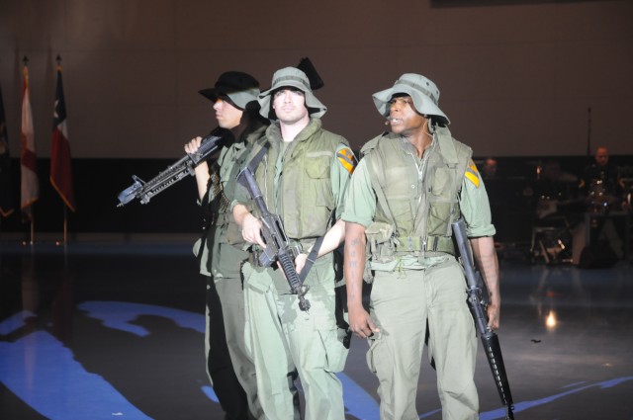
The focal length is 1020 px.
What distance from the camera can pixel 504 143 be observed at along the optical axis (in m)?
16.5

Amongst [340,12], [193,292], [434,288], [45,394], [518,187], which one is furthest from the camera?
[340,12]

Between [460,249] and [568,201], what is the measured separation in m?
9.44

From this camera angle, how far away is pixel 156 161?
17094mm

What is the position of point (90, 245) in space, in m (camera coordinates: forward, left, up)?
(16.08, 3.58, -0.56)

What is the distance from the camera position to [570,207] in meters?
13.2

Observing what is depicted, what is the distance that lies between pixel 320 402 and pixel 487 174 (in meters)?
10.4

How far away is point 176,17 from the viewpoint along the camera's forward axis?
16922 millimetres

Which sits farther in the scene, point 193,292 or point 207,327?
point 193,292

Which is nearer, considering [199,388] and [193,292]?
[199,388]

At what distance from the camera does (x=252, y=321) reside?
428 cm

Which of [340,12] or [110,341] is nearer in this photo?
[110,341]

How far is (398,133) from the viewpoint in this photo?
13.3ft

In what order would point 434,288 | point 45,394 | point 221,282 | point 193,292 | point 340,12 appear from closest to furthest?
point 434,288
point 221,282
point 45,394
point 193,292
point 340,12

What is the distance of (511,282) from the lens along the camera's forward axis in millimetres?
10922

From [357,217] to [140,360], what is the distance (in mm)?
3325

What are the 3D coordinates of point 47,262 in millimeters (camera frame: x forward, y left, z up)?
(13234, 3501, -683)

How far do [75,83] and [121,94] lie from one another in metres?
0.79

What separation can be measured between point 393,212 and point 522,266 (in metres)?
9.00

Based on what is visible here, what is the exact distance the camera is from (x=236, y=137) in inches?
194

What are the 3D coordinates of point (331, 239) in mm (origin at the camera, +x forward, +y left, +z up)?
(4168, -63, -122)

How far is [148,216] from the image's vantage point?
16.9m

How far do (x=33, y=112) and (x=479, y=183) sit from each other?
47.1ft
